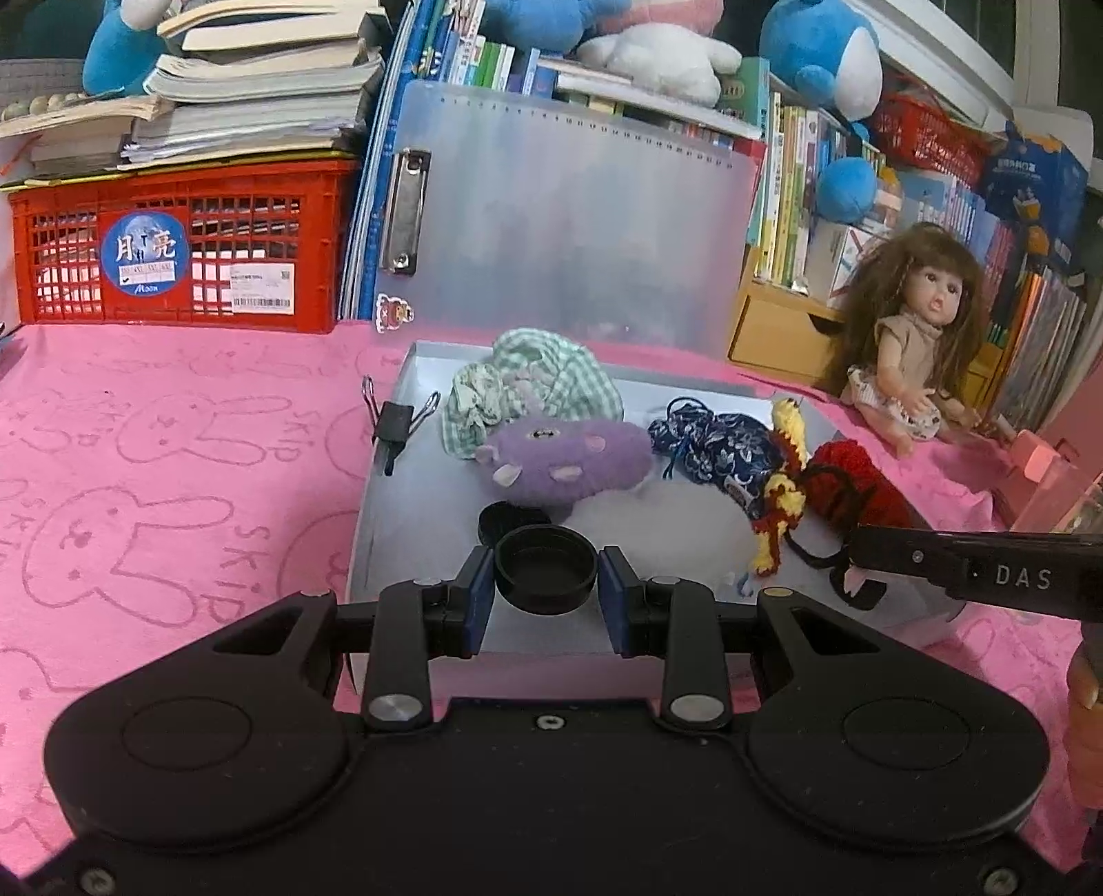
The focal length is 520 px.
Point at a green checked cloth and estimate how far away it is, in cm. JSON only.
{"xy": [531, 387], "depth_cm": 27.1}
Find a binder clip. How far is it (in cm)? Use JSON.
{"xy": [397, 421], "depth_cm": 22.8}
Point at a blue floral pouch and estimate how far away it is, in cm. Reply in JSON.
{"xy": [717, 449], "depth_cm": 28.1}
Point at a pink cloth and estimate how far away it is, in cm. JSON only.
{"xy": [173, 483], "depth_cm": 20.1}
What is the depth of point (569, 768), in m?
0.050
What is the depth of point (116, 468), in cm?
19.6
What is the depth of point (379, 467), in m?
0.213
